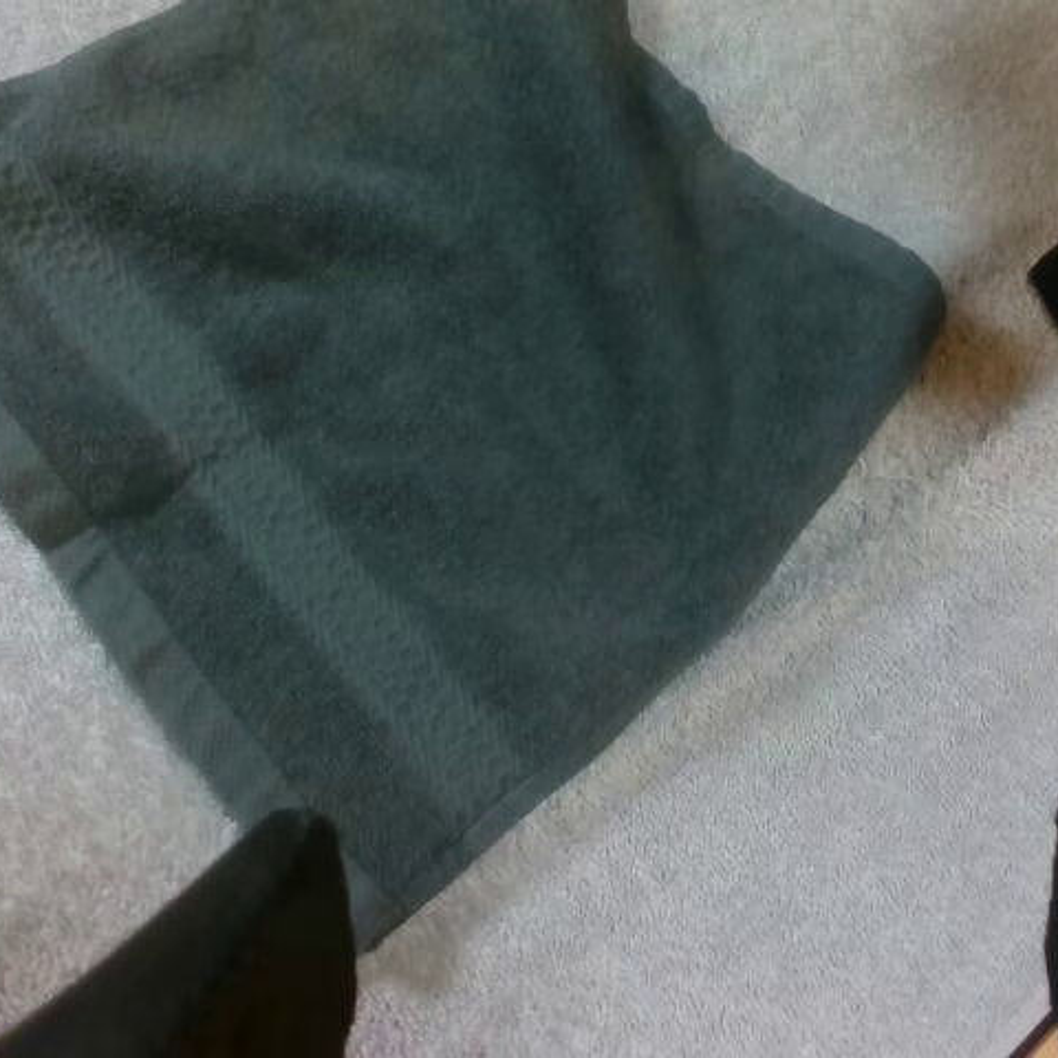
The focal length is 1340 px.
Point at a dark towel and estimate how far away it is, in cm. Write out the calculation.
Position in the image: (408, 384)
Endpoints: (102, 44), (690, 655)
Span in the image = sqrt((690 - 102)^2 + (655 - 44)^2) = 848 px
Actual span: about 27.9 cm
Depth = focal length * actual span / span in the image = 1340 * 27.9 / 848 = 44.1 cm
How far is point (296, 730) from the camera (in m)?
0.390
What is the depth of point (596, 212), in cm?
45.6
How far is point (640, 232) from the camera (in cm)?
45.6
